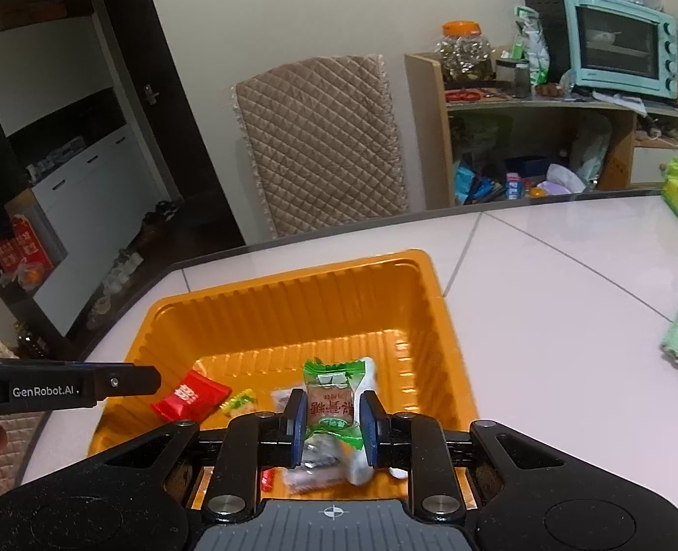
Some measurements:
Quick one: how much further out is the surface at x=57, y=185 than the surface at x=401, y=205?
Approx. 0.64 meters.
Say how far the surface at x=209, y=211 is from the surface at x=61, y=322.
Approx. 1.36 meters.
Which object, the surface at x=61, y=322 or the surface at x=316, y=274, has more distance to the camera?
The surface at x=61, y=322.
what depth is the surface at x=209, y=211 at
Approx. 2.62 meters.
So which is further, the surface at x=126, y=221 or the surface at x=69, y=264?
The surface at x=126, y=221.
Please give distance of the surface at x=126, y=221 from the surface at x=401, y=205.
Approx. 2.21 meters.
